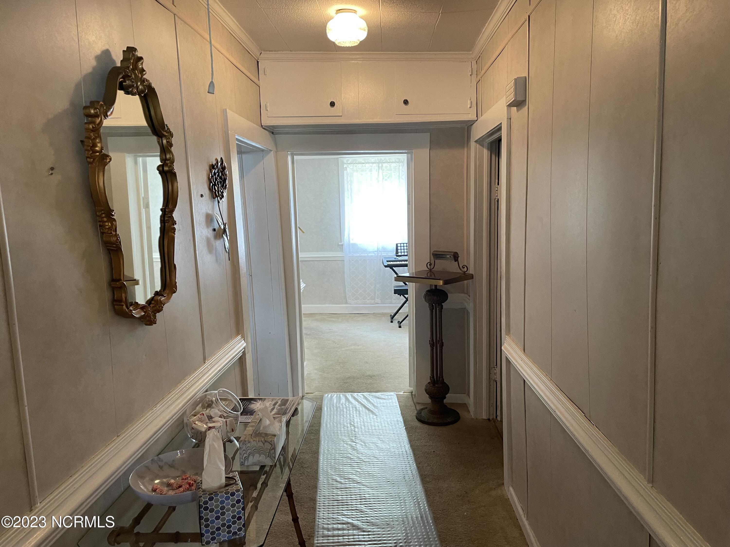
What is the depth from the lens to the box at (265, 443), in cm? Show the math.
Edges: (257, 413), (257, 465)
Real span parallel to the image plane ≈ 19.1 cm
Apparent span = 465 − 413 = 52 px
Focal length ≈ 550 px
Distance = focal length × real span / apparent span = 550 × 19.1 / 52 = 202.0 cm
